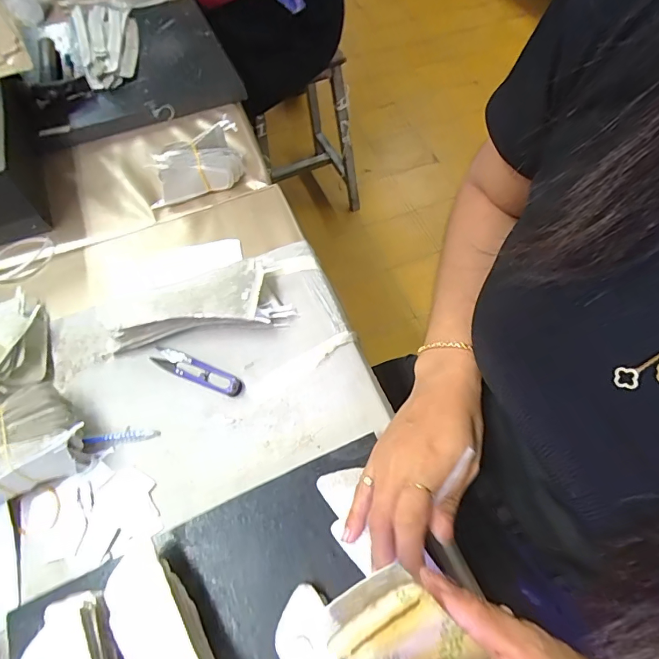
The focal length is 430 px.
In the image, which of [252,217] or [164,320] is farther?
[252,217]

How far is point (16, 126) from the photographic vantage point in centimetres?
55.6

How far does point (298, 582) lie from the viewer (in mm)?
318

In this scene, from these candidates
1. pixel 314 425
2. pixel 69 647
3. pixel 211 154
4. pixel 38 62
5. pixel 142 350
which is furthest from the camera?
pixel 38 62

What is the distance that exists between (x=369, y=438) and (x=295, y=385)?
9.3cm

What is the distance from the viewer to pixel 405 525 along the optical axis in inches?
10.05

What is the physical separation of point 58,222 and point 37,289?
0.101 meters

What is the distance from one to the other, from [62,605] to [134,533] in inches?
2.58

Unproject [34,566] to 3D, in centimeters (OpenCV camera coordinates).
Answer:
(-23.5, 18.9, 34.4)

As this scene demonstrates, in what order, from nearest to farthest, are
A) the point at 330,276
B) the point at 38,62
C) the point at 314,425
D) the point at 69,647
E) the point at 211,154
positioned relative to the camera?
the point at 69,647 → the point at 314,425 → the point at 211,154 → the point at 38,62 → the point at 330,276

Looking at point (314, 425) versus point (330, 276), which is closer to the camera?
point (314, 425)

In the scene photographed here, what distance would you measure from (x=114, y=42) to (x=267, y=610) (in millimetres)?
768

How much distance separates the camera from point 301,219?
142.9 cm

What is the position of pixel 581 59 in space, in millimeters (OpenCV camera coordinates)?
(117, -125, 201)

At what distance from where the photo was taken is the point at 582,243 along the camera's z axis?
18.6 centimetres

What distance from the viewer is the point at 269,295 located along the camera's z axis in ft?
1.465

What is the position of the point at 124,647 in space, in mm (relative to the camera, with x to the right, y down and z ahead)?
(-131, 204, 277)

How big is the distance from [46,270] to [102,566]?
0.326m

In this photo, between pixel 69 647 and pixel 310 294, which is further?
pixel 310 294

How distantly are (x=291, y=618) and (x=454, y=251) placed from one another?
311mm

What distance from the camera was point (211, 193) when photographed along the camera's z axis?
56.0 cm

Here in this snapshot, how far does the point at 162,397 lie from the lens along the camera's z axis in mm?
418

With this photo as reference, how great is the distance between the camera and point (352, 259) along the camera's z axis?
139.0 centimetres
